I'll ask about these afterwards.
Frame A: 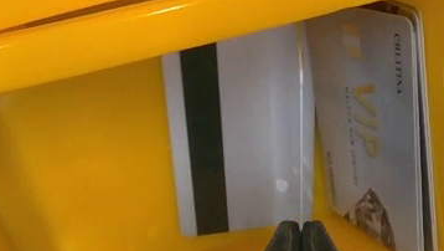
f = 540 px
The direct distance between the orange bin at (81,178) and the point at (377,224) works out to 11cm.
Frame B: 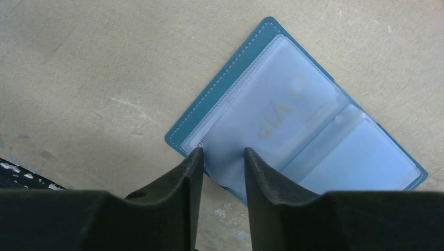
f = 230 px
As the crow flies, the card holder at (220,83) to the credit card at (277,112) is 4cm.
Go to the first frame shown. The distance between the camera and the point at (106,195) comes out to 20cm.
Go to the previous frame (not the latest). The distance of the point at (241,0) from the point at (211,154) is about 10cm.
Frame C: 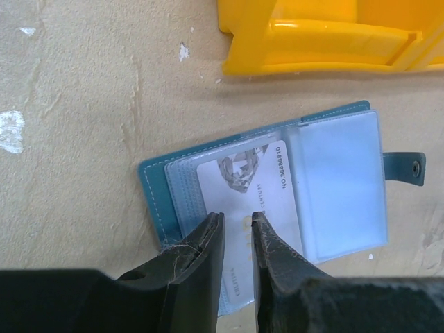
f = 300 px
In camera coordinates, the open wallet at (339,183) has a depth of 19cm.
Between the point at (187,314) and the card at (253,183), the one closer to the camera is the point at (187,314).
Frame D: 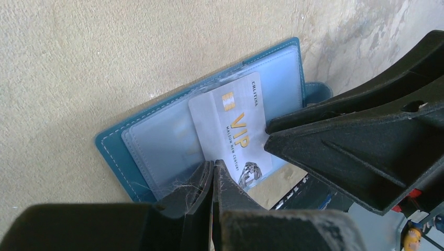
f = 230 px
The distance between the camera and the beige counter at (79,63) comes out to 10cm.
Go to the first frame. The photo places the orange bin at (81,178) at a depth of 20cm.
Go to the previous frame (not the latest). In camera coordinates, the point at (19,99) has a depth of 13cm.
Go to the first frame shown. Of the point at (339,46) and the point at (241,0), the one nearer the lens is the point at (241,0).
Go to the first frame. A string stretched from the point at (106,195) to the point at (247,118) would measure 6cm.
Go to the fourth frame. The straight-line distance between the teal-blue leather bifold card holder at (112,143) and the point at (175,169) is 4cm.
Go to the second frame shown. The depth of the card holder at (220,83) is 15cm.
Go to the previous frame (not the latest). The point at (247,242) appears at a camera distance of 17cm.
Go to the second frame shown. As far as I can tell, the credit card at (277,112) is 15cm from the camera.
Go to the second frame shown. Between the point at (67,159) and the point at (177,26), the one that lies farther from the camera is the point at (67,159).
